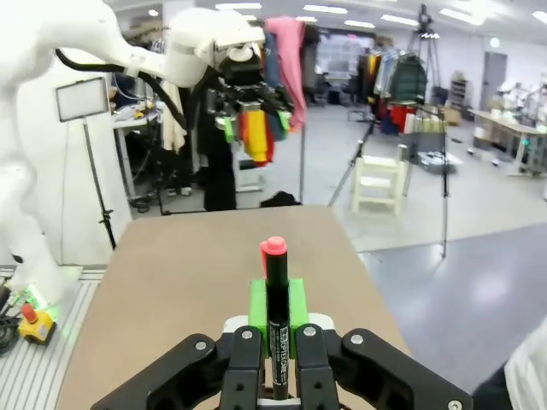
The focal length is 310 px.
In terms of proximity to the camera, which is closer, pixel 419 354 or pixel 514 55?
pixel 419 354

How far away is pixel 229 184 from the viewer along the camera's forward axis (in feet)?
6.522

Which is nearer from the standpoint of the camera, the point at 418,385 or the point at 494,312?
the point at 418,385

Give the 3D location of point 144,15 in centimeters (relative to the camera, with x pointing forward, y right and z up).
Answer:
(474.1, -248.9, 377.4)

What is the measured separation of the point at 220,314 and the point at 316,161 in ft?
11.140

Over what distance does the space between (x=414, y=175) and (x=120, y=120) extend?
3.329m

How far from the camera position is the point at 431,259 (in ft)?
6.922

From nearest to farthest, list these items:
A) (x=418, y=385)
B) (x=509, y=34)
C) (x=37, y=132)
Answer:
(x=418, y=385) → (x=37, y=132) → (x=509, y=34)

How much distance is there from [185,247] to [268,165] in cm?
300.8

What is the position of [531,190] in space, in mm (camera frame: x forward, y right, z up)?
(3194, 3541, 292)

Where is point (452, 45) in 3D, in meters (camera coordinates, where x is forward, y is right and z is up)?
(5.353, 3.970, 3.694)

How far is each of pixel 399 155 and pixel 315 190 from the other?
896 millimetres

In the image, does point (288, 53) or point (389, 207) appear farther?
point (389, 207)

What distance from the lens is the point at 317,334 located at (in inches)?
4.13

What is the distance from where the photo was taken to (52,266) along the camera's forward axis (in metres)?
0.703

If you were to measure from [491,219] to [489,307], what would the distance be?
1328 millimetres

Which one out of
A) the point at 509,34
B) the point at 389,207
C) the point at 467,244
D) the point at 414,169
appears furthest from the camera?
the point at 509,34

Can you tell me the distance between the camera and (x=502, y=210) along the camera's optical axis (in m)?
2.731

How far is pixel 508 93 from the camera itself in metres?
4.509

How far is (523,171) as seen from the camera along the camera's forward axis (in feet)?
12.691

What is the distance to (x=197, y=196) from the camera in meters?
2.974

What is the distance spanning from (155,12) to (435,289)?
20.309ft

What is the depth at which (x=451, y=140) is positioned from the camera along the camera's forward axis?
16.675 feet
